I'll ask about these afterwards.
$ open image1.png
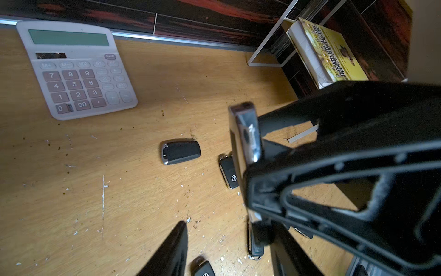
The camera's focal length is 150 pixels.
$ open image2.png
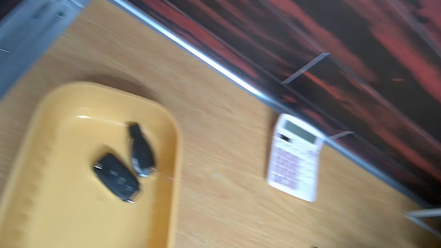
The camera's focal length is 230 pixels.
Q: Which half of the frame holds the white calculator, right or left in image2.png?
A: right
